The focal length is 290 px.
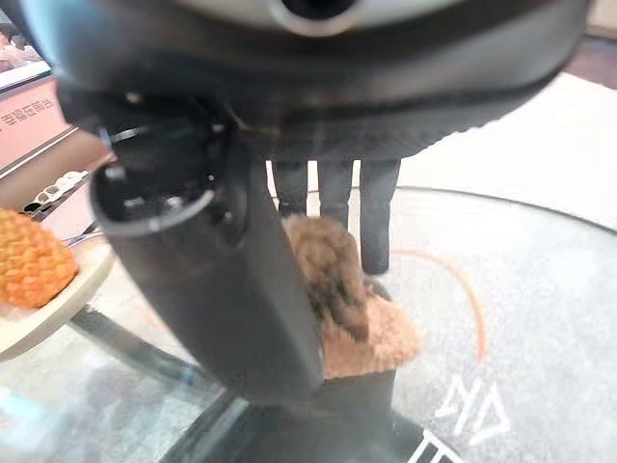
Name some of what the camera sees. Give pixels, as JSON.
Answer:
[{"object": "cloth", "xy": [375, 338]}]

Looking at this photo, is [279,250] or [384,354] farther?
[384,354]

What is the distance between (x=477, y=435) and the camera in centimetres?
11.9

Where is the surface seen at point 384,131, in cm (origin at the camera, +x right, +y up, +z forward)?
(1.6, 2.3, 6.0)

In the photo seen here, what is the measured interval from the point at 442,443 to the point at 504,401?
0.108 ft

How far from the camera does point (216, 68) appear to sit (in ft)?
0.146

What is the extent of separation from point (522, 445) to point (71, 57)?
17.3 cm

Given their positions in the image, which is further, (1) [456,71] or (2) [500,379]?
(2) [500,379]

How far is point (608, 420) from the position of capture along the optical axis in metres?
0.107

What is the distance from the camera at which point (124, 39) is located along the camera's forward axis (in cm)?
4.0

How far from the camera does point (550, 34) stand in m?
0.041

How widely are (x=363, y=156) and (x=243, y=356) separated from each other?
0.059 metres

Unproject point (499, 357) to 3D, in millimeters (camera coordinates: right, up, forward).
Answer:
(91, -55, 139)

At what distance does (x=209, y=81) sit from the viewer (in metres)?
0.047

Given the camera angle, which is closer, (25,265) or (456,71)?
(456,71)

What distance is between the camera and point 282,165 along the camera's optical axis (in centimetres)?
10.3

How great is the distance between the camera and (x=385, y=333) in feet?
0.393
